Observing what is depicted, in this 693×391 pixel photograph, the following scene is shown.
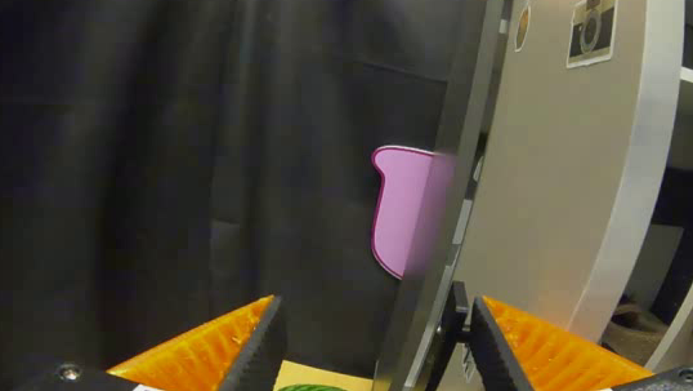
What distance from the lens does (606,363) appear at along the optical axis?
95mm

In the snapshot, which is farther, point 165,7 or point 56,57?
point 165,7

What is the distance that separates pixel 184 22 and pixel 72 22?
250 millimetres

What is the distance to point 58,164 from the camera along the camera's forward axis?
1.681 ft

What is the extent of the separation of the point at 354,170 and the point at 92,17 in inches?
22.95

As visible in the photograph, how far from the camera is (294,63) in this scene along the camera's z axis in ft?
2.591

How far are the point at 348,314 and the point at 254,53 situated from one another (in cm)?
66.9

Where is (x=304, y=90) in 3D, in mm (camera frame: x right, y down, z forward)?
(-87, -235, 796)

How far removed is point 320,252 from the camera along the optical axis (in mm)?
870

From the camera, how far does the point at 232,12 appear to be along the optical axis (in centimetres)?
75.2

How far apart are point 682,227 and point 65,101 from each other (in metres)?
1.104

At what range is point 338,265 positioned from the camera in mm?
874

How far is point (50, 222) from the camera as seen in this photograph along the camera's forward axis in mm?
522

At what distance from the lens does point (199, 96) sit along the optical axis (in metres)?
0.748

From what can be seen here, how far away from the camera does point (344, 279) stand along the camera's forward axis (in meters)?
0.880

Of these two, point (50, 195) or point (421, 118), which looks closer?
point (50, 195)

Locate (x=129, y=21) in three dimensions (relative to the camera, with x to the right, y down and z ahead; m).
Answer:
(-0.363, -0.299, 0.545)

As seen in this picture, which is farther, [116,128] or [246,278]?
[246,278]

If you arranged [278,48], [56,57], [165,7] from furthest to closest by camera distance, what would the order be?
[278,48]
[165,7]
[56,57]

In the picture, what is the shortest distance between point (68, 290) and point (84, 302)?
4.9 cm

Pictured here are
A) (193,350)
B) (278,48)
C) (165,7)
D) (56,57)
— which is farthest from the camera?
(278,48)

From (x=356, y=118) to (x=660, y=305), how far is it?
773 mm

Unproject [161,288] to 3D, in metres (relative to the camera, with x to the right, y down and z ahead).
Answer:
(-0.390, 0.235, 0.795)
